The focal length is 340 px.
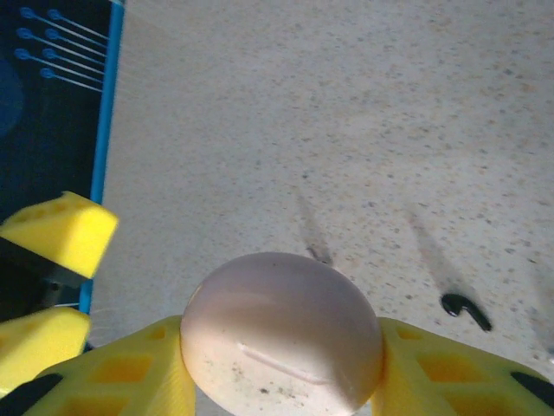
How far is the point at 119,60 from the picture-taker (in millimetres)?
634

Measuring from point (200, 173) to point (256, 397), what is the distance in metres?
0.371

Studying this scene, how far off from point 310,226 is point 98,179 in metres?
0.527

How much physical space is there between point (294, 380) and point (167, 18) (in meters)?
0.587

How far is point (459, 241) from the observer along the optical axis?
22.4cm

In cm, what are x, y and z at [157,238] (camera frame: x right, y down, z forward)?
(-16.9, 3.8, 47.5)

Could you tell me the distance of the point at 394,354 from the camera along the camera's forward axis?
70mm

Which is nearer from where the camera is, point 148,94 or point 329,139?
point 329,139

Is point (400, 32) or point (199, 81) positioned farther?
point (199, 81)

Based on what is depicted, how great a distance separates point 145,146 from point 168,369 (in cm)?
51.1

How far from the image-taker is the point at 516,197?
0.206 metres

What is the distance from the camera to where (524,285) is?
0.199m

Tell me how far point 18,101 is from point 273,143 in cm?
52.9

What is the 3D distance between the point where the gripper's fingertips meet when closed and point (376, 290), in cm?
18.3

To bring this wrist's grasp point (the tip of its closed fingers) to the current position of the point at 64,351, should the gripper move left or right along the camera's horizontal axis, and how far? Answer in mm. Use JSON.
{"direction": "left", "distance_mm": 95}

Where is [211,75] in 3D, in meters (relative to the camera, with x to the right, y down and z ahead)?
(-0.084, -0.172, 0.427)

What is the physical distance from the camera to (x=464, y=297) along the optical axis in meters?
0.218

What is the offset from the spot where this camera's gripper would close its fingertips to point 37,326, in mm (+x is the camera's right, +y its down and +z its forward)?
(-98, 12, 42)

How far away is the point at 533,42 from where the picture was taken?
0.681 ft

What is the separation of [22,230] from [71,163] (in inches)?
21.77

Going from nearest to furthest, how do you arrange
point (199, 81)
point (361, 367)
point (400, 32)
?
point (361, 367)
point (400, 32)
point (199, 81)

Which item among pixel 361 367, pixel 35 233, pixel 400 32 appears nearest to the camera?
pixel 361 367

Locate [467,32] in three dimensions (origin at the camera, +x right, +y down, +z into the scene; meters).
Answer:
(0.131, -0.124, 0.233)

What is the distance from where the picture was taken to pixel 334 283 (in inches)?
3.00

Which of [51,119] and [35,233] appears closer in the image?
[35,233]

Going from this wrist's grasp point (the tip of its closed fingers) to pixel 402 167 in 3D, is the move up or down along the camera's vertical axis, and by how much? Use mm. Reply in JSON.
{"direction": "up", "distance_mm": 68}

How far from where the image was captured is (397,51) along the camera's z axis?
0.266 m
